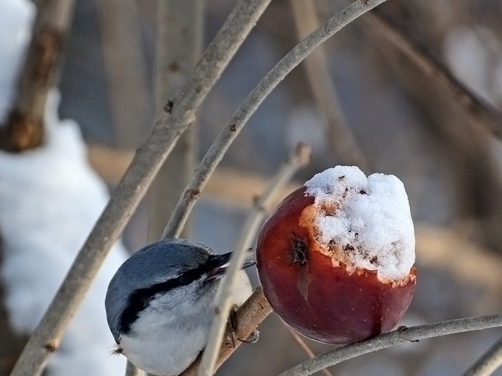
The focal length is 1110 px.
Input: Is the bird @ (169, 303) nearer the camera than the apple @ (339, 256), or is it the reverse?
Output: The apple
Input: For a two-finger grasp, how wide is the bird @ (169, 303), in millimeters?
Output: 64mm
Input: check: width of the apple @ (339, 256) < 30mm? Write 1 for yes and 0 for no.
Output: 0
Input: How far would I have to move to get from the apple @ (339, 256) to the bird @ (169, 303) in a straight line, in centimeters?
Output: 13.0cm
